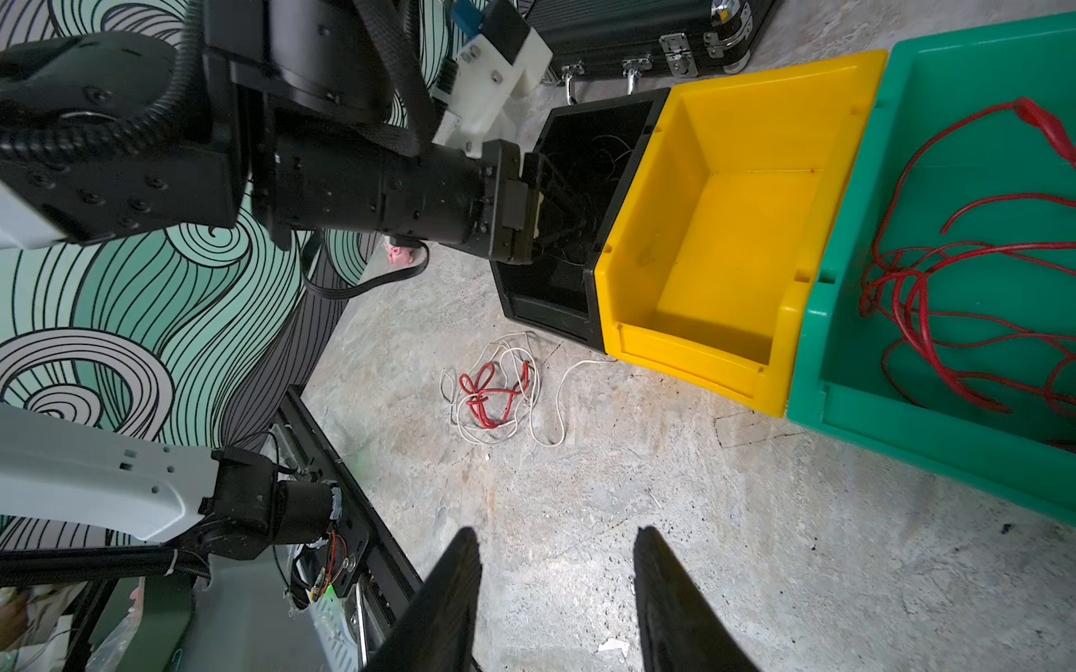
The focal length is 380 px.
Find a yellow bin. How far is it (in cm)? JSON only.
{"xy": [715, 246], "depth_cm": 29.0}
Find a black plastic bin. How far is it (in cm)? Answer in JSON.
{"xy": [596, 136], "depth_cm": 34.0}
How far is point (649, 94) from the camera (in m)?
0.279
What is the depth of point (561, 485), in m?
0.302
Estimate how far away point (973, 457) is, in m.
0.154
